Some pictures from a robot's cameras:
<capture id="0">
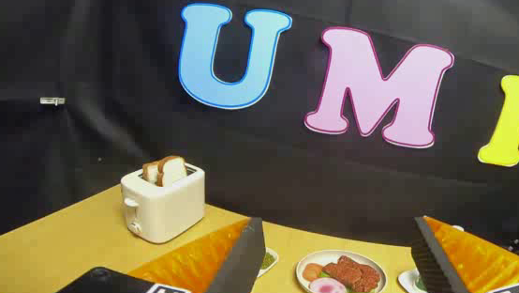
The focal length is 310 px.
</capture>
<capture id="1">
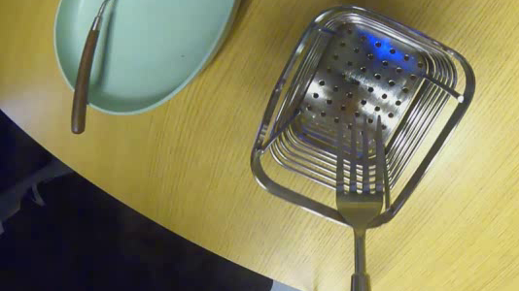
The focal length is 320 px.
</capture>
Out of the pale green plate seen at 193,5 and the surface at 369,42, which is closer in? the surface at 369,42
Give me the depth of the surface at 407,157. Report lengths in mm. about 209 millimeters
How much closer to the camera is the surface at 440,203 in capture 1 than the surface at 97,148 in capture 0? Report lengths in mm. 862 millimeters
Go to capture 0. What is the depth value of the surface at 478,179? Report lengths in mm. about 689 millimeters
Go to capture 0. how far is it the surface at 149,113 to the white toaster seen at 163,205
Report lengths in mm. about 411 millimeters
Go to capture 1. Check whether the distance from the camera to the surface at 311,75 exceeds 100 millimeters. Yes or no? yes
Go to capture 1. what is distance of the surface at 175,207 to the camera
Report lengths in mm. about 303 millimeters
